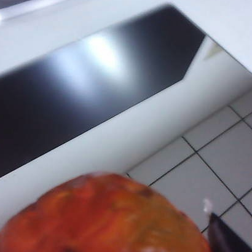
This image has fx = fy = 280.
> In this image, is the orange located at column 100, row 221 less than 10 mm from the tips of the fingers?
no
